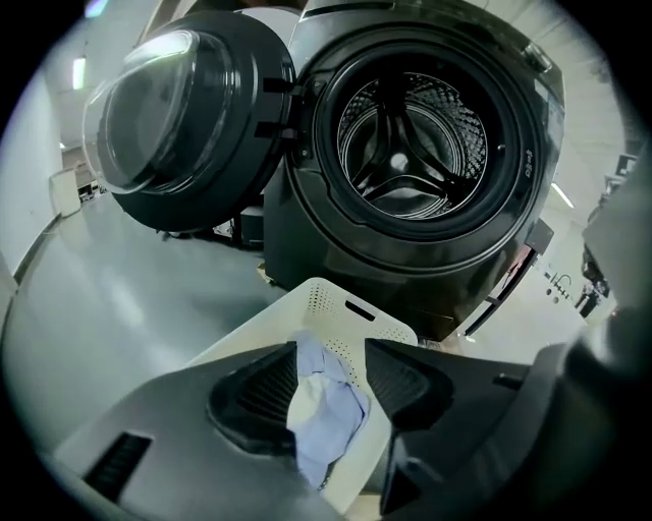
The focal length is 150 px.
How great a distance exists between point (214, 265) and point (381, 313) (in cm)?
60.9

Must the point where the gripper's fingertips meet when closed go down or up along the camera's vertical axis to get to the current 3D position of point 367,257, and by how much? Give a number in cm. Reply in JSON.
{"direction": "up", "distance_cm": 6.2}

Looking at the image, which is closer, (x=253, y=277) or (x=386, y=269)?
(x=386, y=269)

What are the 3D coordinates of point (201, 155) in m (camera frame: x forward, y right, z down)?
(0.178, -0.208, -0.176)

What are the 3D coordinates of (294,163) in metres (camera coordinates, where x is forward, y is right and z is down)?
(0.274, -0.067, -0.199)

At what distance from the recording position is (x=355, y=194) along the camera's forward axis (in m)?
0.277

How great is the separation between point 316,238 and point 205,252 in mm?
563

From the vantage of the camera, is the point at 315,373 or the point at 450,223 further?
the point at 315,373

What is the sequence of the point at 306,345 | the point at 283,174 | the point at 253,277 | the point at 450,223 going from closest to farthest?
1. the point at 450,223
2. the point at 283,174
3. the point at 306,345
4. the point at 253,277

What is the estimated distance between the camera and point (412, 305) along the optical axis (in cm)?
35.0

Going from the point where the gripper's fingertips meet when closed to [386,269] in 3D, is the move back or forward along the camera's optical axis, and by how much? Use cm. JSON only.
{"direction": "forward", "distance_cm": 21.5}

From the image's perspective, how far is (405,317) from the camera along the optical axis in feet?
1.226

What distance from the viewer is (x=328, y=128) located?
0.227 meters

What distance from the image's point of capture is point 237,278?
0.498 metres

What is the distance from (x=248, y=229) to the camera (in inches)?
21.65

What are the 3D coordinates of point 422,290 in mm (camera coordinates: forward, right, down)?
(322, 218, 66)

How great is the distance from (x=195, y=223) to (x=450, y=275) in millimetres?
561

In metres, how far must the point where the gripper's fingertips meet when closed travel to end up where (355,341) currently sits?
0.274

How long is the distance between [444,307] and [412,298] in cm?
9.6

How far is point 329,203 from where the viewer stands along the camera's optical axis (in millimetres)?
296

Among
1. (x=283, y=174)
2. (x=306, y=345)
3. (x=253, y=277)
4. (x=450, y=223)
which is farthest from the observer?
(x=253, y=277)

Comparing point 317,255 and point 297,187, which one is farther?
point 317,255

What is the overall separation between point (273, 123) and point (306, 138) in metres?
0.069

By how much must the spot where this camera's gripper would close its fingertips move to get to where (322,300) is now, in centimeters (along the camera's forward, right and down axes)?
(24.4, -2.2, 3.7)

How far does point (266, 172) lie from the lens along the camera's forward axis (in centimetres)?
25.4

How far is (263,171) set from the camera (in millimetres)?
245

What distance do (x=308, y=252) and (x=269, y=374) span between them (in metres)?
0.319
